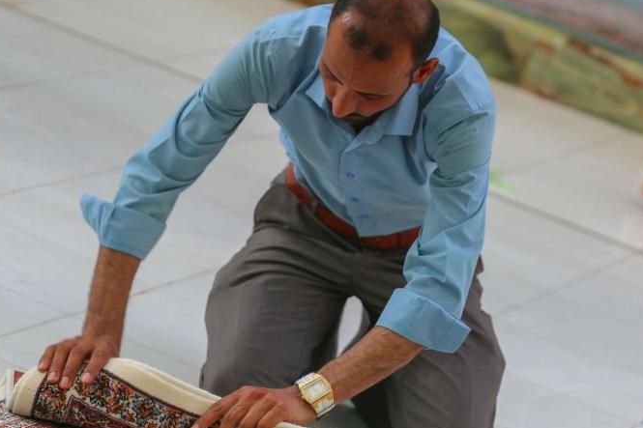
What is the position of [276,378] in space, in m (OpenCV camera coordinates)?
(-0.09, 0.31, 5.63)

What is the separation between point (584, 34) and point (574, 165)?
228cm

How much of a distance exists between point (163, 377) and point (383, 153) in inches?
31.1

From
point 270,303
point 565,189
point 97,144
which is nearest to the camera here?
point 270,303

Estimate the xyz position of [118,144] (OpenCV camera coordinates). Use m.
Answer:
(-0.59, -0.20, 8.73)

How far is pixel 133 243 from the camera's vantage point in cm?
504

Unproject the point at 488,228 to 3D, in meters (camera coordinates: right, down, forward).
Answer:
(0.51, 0.04, 9.14)

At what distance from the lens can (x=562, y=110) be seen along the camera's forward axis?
12894 millimetres

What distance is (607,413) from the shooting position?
6923mm

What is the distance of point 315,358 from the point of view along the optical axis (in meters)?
5.96

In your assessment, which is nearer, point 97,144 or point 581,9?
point 97,144

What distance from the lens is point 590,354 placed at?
24.9 feet

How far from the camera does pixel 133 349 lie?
242 inches

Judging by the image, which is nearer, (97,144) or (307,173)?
(307,173)

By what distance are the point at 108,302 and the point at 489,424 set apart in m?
1.06

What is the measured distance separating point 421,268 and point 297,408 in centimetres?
40

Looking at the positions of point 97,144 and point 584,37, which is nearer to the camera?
point 97,144

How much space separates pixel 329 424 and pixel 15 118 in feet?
9.19

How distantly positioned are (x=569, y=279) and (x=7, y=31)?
2570 millimetres

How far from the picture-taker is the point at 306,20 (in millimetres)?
5158

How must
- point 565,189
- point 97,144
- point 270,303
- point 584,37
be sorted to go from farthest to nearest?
point 584,37
point 565,189
point 97,144
point 270,303

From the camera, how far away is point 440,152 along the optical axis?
16.5 ft

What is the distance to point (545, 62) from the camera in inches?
515
